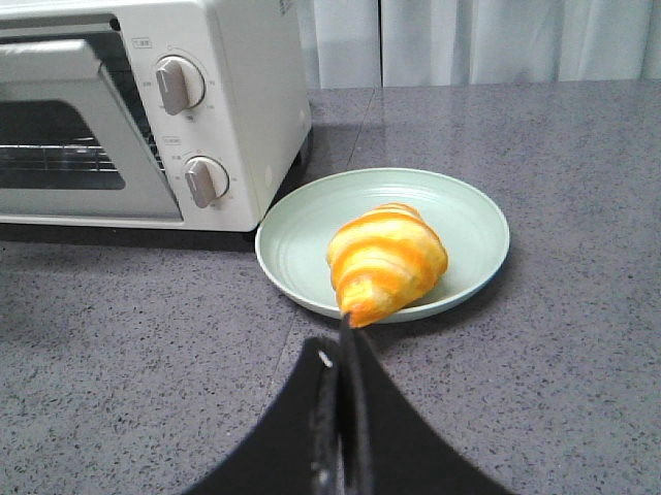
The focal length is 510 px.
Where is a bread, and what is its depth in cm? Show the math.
Position in the image: (386, 257)
Opposite edges: (333, 288), (433, 232)
Apparent size = sqrt((433 - 333)^2 + (288 - 232)^2) = 115 px
True size: about 7.6 cm
Depth = focal length * true size / apparent size = 510 * 7.6 / 115 = 33.7 cm
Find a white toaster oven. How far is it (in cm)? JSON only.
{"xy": [155, 113], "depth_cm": 36.4}
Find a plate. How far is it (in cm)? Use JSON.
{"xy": [296, 231], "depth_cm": 43.6}
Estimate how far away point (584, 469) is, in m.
0.257
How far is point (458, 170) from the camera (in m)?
0.515
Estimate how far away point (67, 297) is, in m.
0.408
